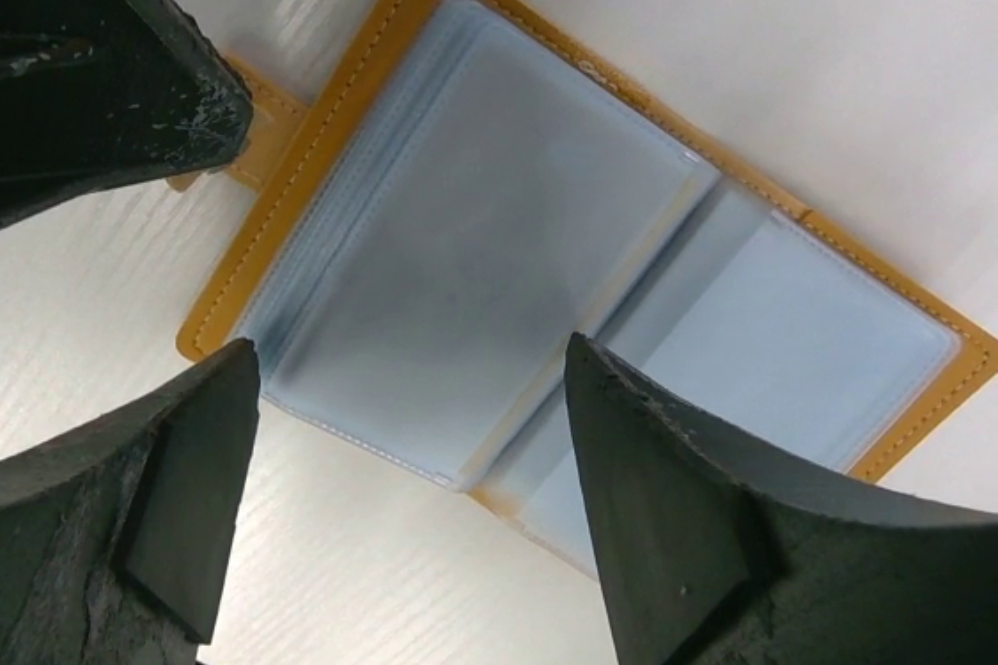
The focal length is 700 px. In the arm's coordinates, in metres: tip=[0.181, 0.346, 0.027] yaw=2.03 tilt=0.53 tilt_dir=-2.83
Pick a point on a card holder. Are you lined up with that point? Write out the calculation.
Card holder: at (298, 171)
Where the gripper would land: (412, 343)
Offset right in the picture ~ -0.023 m
Offset up in the picture ~ 0.037 m
Picture right, in the arm's axes = (cos(yaw), sin(yaw)) = (cos(2.03), sin(2.03)) = (-0.443, 0.896)
Picture up, in the arm's axes = (-sin(yaw), cos(yaw)) = (-0.896, -0.443)
Move = offset right * picture right + offset up * picture up = -0.023 * (-0.443, 0.896) + 0.037 * (-0.896, -0.443) = (-0.023, -0.037) m
New position = tip + move = (0.181, 0.346) + (-0.023, -0.037) = (0.158, 0.309) m
Length of the move = sqrt((-0.023)**2 + (-0.037)**2) = 0.044 m
Lined up (within 0.02 m)? 0.044 >= 0.02, so no
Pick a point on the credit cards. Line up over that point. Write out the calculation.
Credit cards: at (468, 242)
Where the gripper would land: (412, 343)
Offset right in the picture ~ 0.012 m
Offset up in the picture ~ 0.023 m
Picture right, in the arm's axes = (cos(yaw), sin(yaw)) = (cos(2.03), sin(2.03)) = (-0.443, 0.896)
Picture up, in the arm's axes = (-sin(yaw), cos(yaw)) = (-0.896, -0.443)
Move = offset right * picture right + offset up * picture up = 0.012 * (-0.443, 0.896) + 0.023 * (-0.896, -0.443) = (-0.026, 0.001) m
New position = tip + move = (0.181, 0.346) + (-0.026, 0.001) = (0.155, 0.347) m
Length of the move = sqrt((-0.026)**2 + 0.001**2) = 0.026 m
Lined up already (within 0.02 m)? 0.026 >= 0.02, so no
